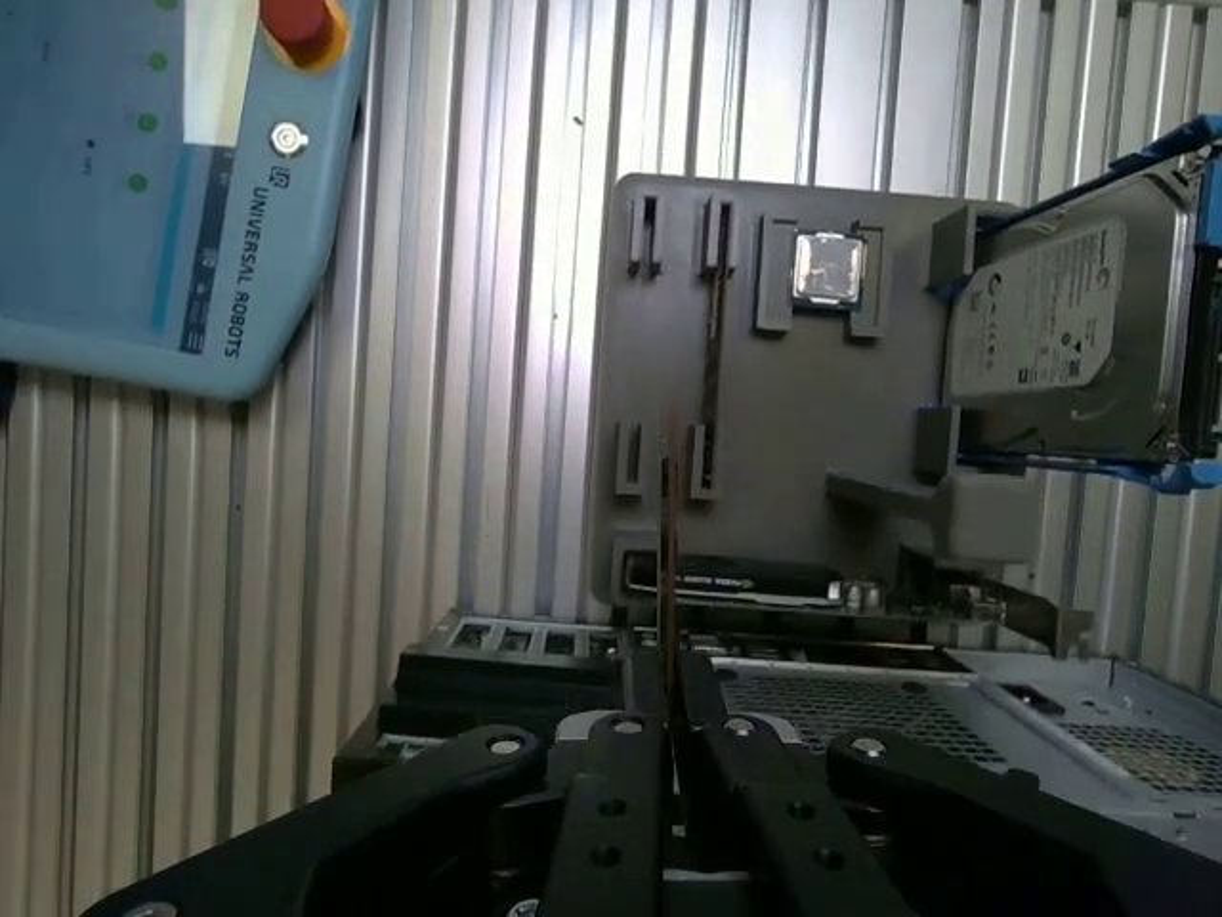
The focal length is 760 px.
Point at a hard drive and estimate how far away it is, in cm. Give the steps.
Location: (1083, 342)
Endpoints: (1083, 188), (1083, 457)
Span in the image = 457 − 188 = 269 px
True span ≈ 10.3 cm
Distance from the camera = focal length × true span / span in the image = 760 × 10.3 / 269 = 29.1 cm
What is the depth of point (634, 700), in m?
0.139
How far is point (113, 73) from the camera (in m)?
0.341
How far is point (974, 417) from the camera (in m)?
0.348
